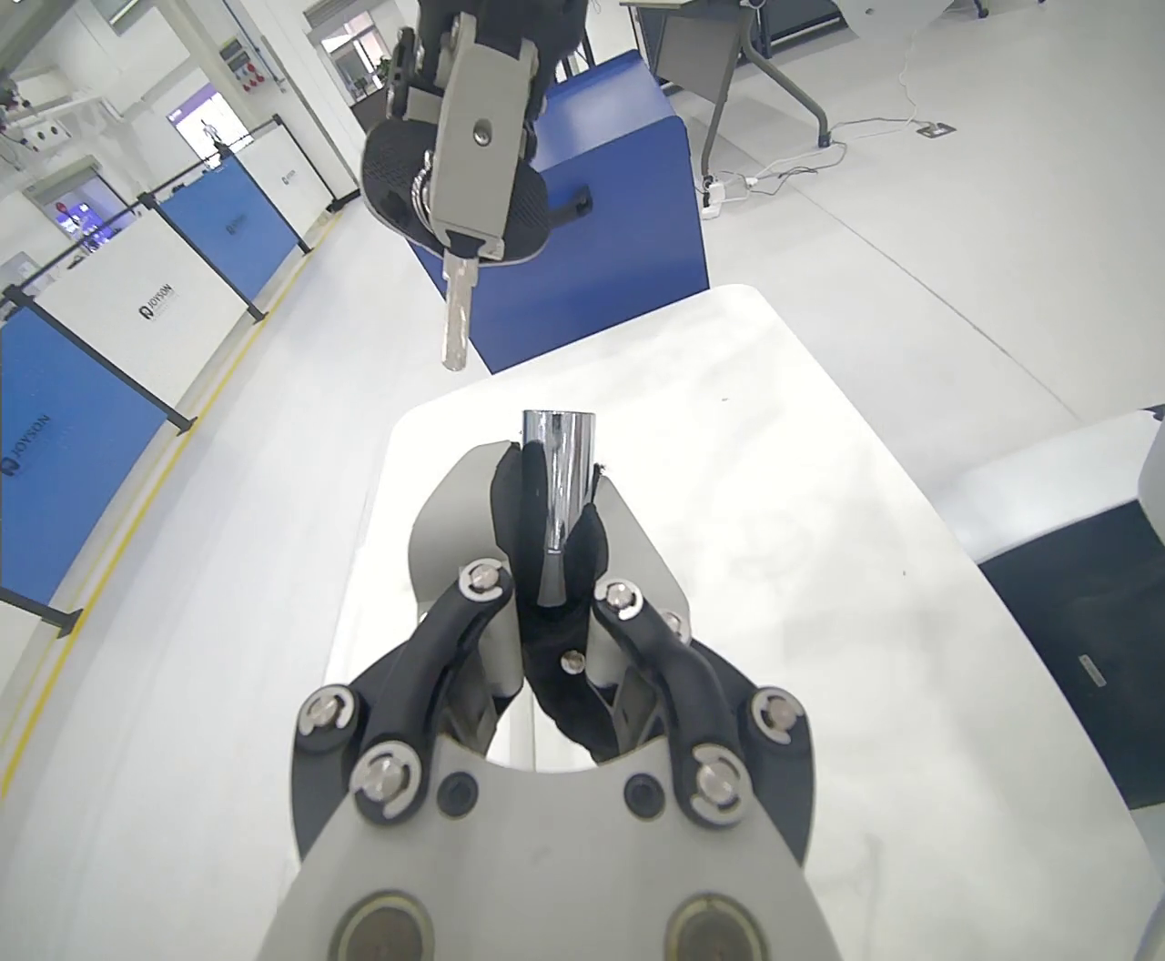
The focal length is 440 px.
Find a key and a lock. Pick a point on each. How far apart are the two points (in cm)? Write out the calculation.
Key: at (454, 314), depth ≈ 13.3 cm
Lock: at (561, 453), depth ≈ 10.9 cm
Offset across the image ≈ 5.5 cm
Depth offset = 13.3 − 10.9 = 2.4 cm
Distance = √(offset across the image² + depth offset²) = √(5.5² + 2.4²) = 6.0 cm
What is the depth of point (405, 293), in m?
2.77
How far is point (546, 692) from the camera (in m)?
0.11
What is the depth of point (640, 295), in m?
0.68
